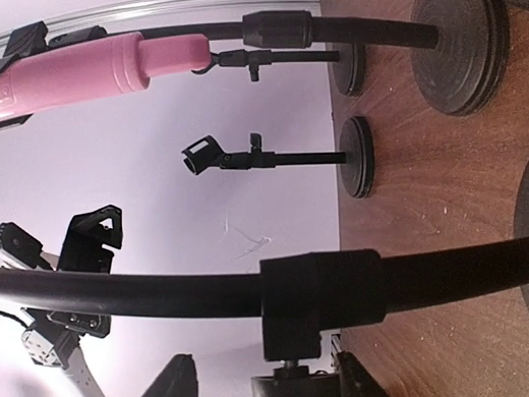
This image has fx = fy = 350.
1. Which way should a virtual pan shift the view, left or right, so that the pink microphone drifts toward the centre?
left
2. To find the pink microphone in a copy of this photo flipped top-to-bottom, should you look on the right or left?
left
